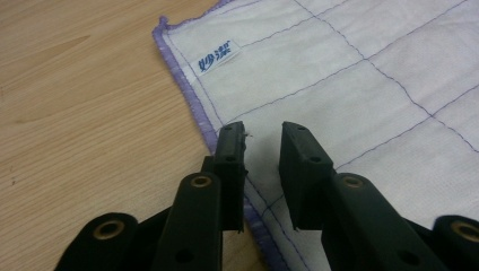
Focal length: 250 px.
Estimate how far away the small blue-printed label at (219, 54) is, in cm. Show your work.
Actual span ~ 3.2 cm
Edges: (194, 71), (236, 44)
Span in the image = sqrt((236 - 194)**2 + (71 - 44)**2) = 50 px
Distance from the camera = focal length * actual span / span in the image = 250 * 3.2 / 50 = 16.0 cm
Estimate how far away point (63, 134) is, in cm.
13.4
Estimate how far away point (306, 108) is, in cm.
12.6
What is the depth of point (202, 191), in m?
0.066
